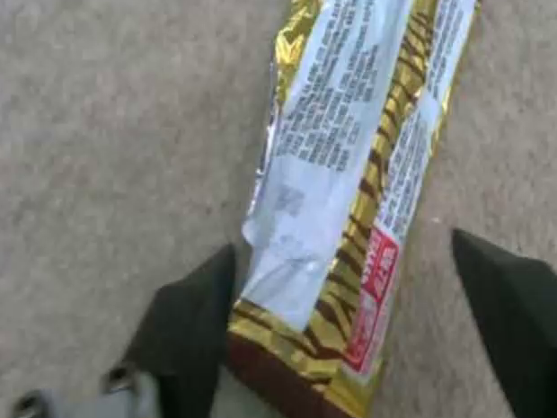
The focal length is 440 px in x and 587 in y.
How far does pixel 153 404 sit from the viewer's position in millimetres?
79

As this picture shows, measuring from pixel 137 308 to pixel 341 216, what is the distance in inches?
2.55

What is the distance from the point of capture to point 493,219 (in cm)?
15.6

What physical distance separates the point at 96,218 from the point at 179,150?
0.099 feet

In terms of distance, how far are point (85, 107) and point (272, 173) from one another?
0.214 feet

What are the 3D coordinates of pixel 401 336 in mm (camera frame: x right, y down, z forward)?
(40, 31, 142)

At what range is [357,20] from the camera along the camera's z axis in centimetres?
15.3

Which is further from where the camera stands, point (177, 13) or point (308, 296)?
point (177, 13)

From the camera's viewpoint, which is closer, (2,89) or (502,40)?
(2,89)

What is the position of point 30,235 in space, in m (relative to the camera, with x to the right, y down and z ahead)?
(-0.074, 0.006, 0.138)

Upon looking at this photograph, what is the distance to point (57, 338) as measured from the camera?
13.1cm

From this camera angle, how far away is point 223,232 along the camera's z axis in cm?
14.4

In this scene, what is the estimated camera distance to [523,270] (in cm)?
9.7

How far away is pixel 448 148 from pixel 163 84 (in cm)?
10.4

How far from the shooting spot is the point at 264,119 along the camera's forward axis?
0.155 m

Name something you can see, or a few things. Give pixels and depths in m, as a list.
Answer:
- snack wrapper (358, 124): 0.142 m

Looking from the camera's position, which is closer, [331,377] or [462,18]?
[331,377]

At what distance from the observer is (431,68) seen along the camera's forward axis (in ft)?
0.522
